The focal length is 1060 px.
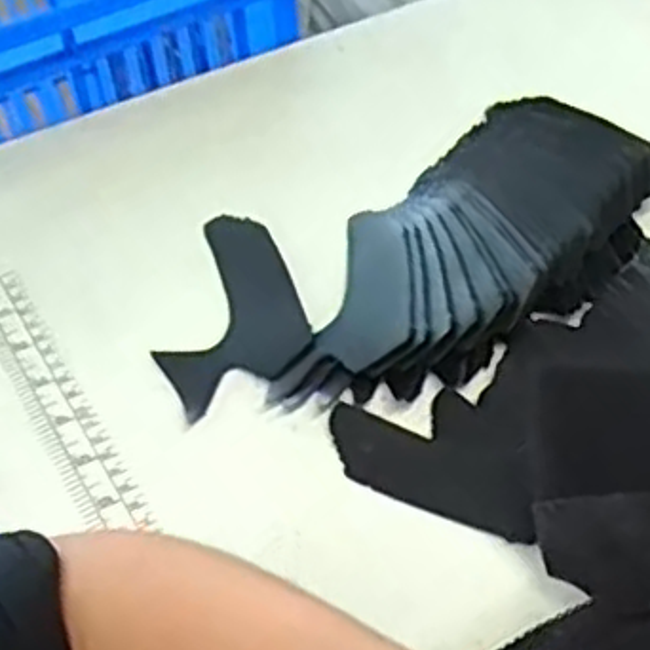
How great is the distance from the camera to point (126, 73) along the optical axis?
2.231 ft

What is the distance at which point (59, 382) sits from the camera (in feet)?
1.606

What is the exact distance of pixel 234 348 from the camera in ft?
1.640

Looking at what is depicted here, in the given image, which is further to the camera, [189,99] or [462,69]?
[462,69]

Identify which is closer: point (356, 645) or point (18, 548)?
point (356, 645)

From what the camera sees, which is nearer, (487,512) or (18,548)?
(18,548)

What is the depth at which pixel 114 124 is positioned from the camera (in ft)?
2.024

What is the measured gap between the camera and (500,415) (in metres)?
0.459

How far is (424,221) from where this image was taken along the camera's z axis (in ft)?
1.717

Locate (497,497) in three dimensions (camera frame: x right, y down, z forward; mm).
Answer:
(71, 71, 429)

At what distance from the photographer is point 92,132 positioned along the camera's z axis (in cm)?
61.0

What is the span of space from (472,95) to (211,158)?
203 millimetres

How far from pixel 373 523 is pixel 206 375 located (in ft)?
0.360

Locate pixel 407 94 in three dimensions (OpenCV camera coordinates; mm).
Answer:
(52, -143, 661)

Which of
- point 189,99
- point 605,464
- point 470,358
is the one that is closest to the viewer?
point 605,464

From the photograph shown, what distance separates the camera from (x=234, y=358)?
0.496 m

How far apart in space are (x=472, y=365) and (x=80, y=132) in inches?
10.72

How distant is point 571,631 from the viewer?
0.383 m

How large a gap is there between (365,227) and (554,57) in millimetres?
288

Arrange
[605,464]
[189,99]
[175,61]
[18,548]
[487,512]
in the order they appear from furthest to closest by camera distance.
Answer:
[175,61]
[189,99]
[487,512]
[605,464]
[18,548]

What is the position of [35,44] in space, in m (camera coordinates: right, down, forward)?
(-0.161, -0.157, 0.632)

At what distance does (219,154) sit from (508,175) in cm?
16.1

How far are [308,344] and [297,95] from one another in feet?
0.611
